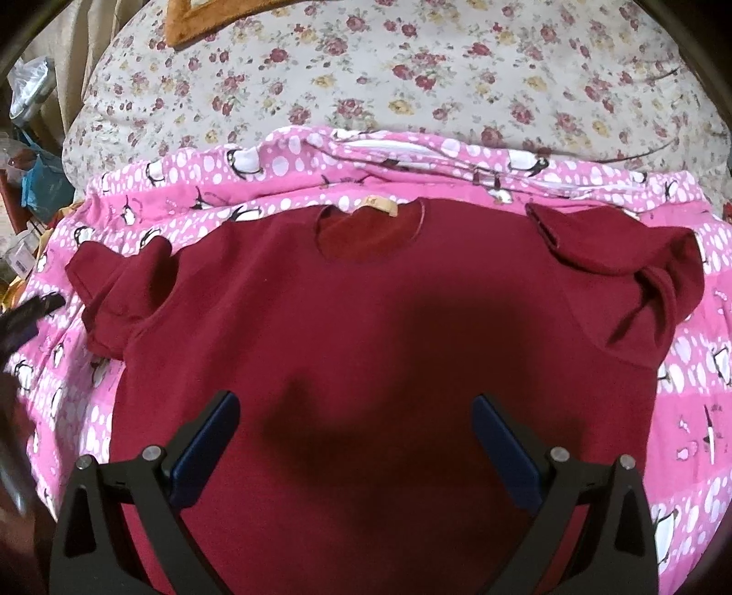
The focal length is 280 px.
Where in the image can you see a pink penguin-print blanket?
(685, 390)

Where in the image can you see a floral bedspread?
(412, 68)

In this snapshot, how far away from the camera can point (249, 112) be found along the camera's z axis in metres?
0.280

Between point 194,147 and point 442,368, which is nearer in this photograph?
point 442,368

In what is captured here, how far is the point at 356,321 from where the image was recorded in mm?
176

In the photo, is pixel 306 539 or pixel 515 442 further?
pixel 306 539

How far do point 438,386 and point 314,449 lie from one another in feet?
0.239

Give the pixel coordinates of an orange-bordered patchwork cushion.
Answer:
(197, 23)

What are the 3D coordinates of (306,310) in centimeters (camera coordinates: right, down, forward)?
(-3.2, -0.2, 18.7)

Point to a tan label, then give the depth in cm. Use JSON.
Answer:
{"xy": [380, 204], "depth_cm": 24.9}

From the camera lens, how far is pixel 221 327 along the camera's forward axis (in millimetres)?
171

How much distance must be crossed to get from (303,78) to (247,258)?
0.814ft

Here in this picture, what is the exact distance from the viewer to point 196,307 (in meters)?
0.196

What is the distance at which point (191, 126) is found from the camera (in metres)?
0.307

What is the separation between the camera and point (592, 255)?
0.518ft

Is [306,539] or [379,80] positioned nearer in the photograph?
[306,539]

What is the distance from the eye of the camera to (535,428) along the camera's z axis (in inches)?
4.56

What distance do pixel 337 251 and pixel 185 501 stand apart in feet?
0.653

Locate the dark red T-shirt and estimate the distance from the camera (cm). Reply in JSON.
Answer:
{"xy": [367, 320], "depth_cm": 17.5}

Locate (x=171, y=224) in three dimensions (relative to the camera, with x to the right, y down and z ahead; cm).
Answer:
(-27.4, -13.3, 34.3)

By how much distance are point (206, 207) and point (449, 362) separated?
14.75 inches

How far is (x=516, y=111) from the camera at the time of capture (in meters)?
0.213
